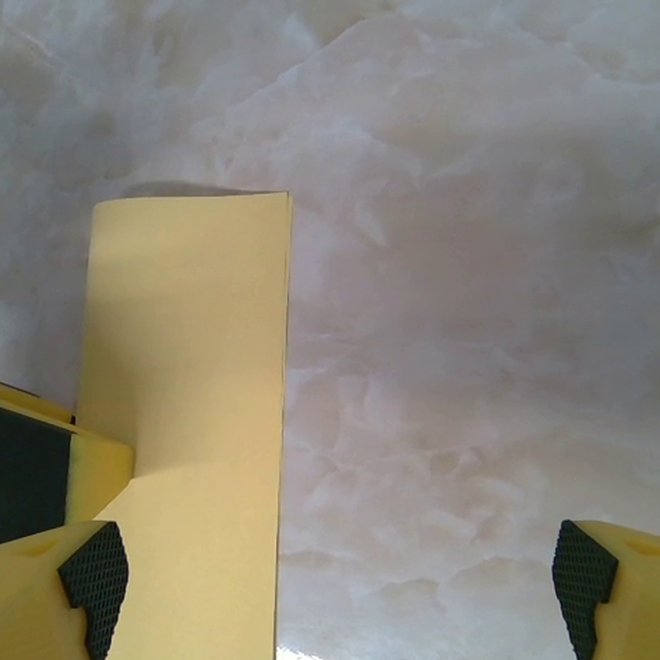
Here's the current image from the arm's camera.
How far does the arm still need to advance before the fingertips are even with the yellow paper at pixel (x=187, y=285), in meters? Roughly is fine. 0.15
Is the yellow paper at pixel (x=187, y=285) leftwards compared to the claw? Yes.
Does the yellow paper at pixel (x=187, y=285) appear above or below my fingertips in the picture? Above.
